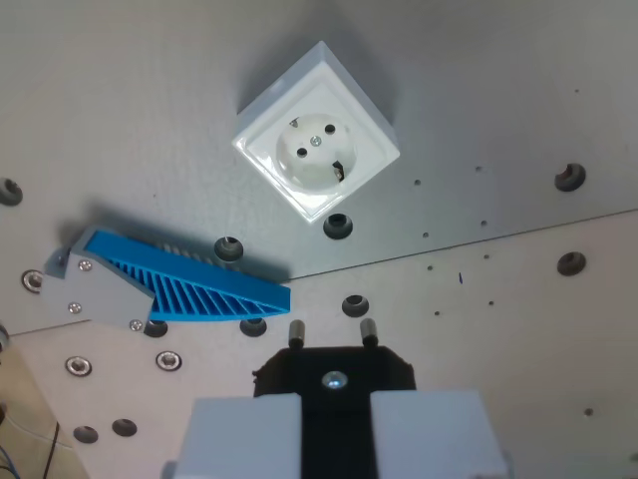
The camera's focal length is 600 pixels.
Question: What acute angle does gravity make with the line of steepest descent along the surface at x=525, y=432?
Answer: 90 degrees

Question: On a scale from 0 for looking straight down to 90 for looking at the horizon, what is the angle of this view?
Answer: 27 degrees

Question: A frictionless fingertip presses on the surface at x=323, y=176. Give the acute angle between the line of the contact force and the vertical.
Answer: 65 degrees

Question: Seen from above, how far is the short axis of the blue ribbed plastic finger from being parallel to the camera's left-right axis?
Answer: 66 degrees

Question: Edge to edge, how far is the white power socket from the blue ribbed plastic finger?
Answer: 7 cm

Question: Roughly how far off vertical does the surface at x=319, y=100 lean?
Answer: 88 degrees

